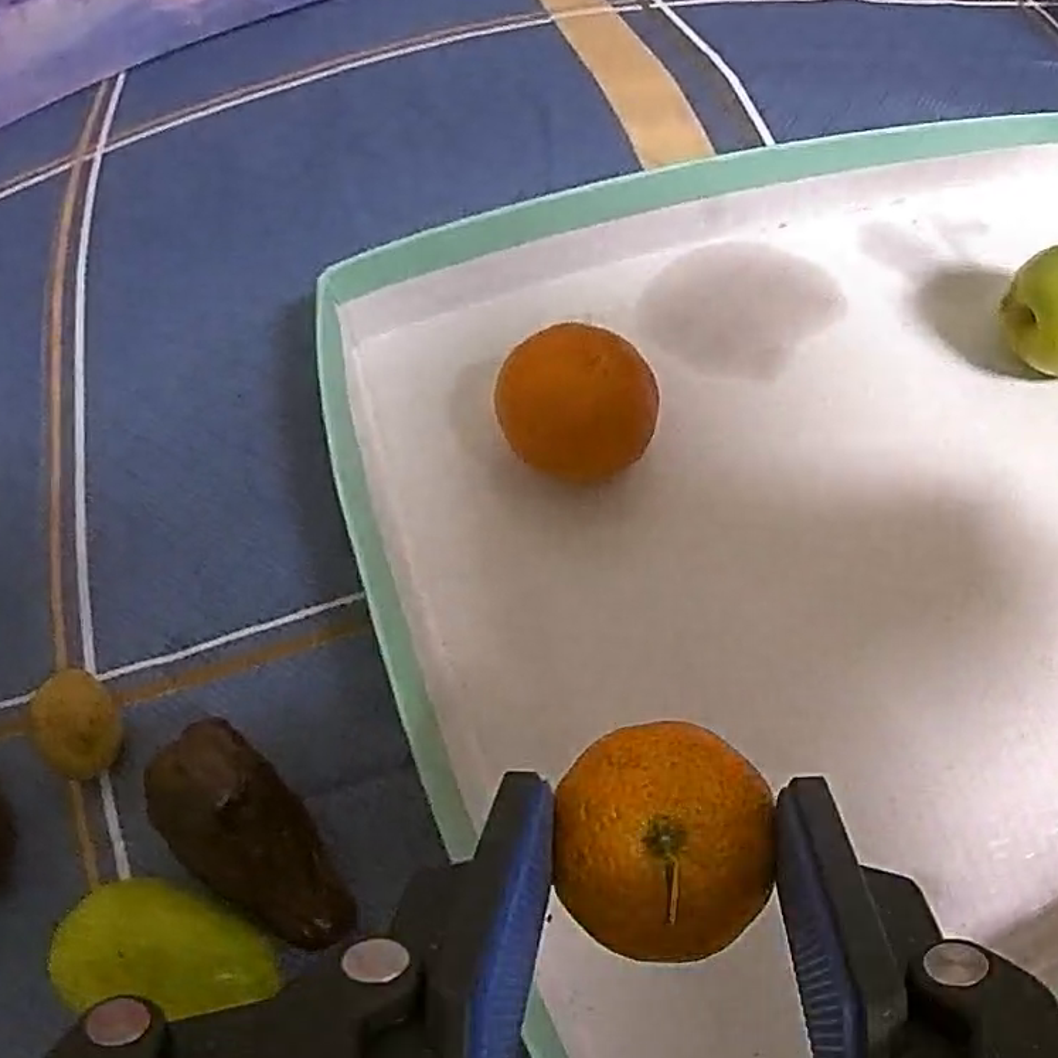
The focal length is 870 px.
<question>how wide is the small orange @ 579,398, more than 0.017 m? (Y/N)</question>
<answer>Y.</answer>
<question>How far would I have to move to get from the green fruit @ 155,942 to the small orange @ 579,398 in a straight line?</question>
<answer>Straight line: 0.148 m.</answer>
